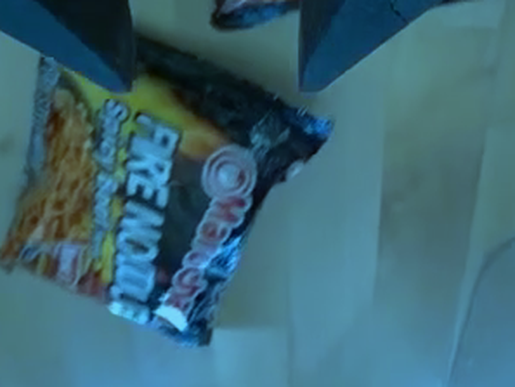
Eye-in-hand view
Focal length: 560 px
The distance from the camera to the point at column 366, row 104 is 25.6 centimetres.
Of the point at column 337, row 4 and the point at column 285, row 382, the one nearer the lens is the point at column 337, row 4.
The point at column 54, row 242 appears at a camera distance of 25.2 centimetres.
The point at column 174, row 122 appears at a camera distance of 22.9 centimetres.
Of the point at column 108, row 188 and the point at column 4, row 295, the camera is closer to the point at column 108, row 188.
